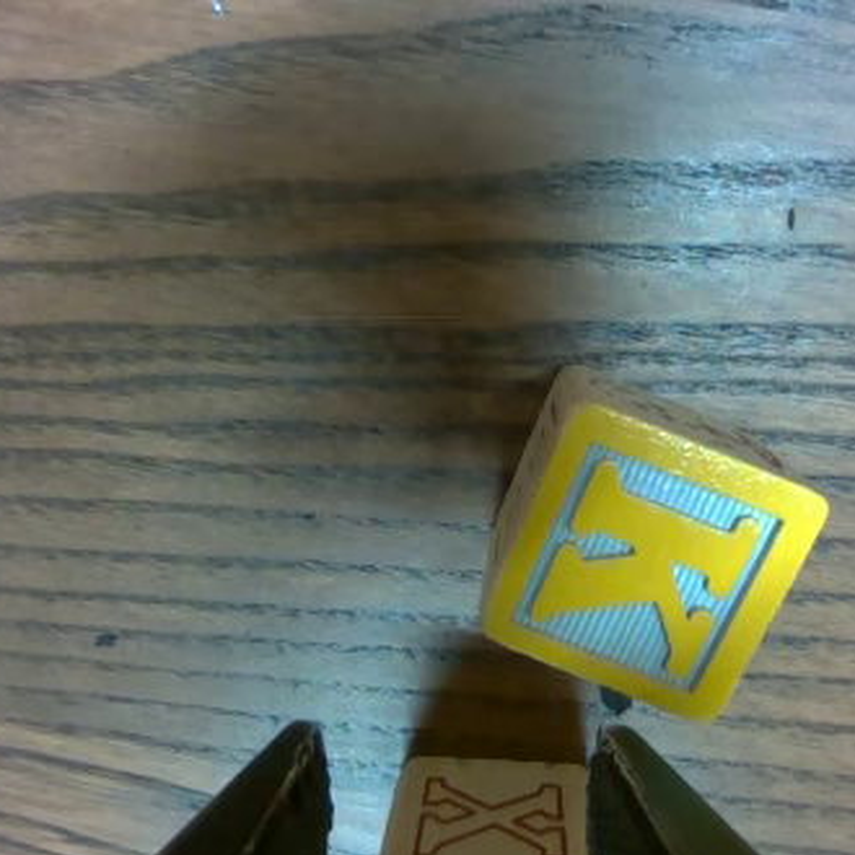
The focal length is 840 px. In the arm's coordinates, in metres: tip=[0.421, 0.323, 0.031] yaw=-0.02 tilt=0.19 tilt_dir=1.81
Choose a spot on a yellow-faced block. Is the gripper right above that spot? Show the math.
Yellow-faced block: pixel (659, 527)
Where the gripper would land: (464, 636)
Error right in the picture ~ 0.022 m
Error up in the picture ~ 0.028 m
Picture right, in the arm's axes = (cos(yaw), sin(yaw)) = (cos(-0.02), sin(-0.02)) = (1.000, -0.020)
Picture up, in the arm's axes = (-sin(yaw), cos(yaw)) = (0.020, 1.000)
Move = error right * picture right + error up * picture up = 0.022 * (1.000, -0.020) + 0.028 * (0.020, 1.000) = (0.023, 0.028) m
Target = tip + move = (0.421, 0.323) + (0.023, 0.028) = (0.444, 0.351) m
Distance to move = sqrt(0.023**2 + 0.028**2) = 0.036 m
Lined up (within 0.02 m)? 0.036 >= 0.02, so no
